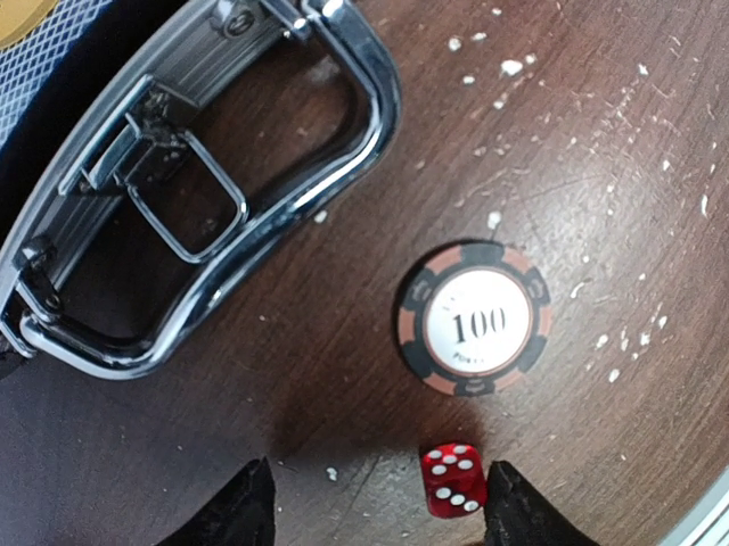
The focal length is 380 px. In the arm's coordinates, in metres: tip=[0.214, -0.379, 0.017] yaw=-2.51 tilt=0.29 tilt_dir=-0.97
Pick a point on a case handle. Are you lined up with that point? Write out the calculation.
Case handle: at (371, 134)
Spot straight below the gripper: (378, 465)
Error right in the picture ≈ -0.002 m
Error up in the picture ≈ 0.086 m
Picture right, in the arm's axes = (cos(yaw), sin(yaw)) = (cos(-2.51), sin(-2.51)) = (-0.807, -0.590)
Picture up, in the arm's axes = (-sin(yaw), cos(yaw)) = (0.590, -0.807)
Move = error right × picture right + error up × picture up = -0.002 × (-0.807, -0.590) + 0.086 × (0.590, -0.807) = (0.052, -0.068) m
New position = tip + move = (0.214, -0.379) + (0.052, -0.068) = (0.266, -0.447) m
Length of the move = √(0.052² + (-0.068)²) = 0.086 m
Lined up (within 0.02 m)? 0.086 ≥ 0.02, so no
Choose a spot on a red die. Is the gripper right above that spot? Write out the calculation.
Red die: at (456, 480)
Spot straight below the gripper: (378, 465)
Error right in the picture ≈ 0.020 m
Error up in the picture ≈ 0.003 m
Picture right, in the arm's axes = (cos(yaw), sin(yaw)) = (cos(-2.51), sin(-2.51)) = (-0.807, -0.590)
Picture up, in the arm's axes = (-sin(yaw), cos(yaw)) = (0.590, -0.807)
Move = error right × picture right + error up × picture up = 0.020 × (-0.807, -0.590) + 0.003 × (0.590, -0.807) = (-0.014, -0.014) m
New position = tip + move = (0.214, -0.379) + (-0.014, -0.014) = (0.200, -0.393) m
Length of the move = √((-0.014)² + (-0.014)²) = 0.01980 m
Lined up (within 0.02 m)? 0.01980 < 0.02, so yes
